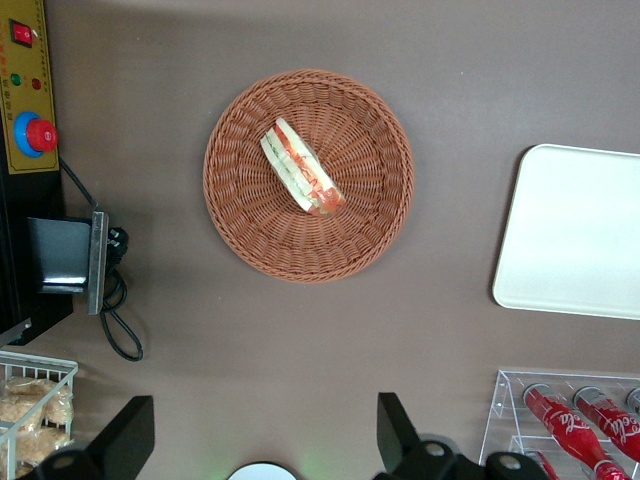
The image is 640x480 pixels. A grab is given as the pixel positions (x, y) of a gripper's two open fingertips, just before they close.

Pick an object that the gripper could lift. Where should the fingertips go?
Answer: [[276, 186], [322, 152]]

